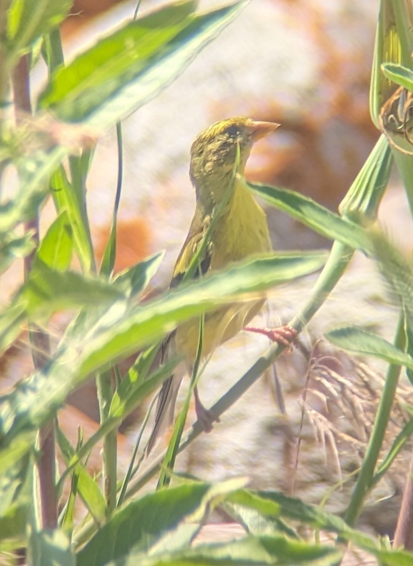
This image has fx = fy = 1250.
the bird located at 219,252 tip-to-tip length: 11.5 centimetres.
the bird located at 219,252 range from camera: 41.6 centimetres.
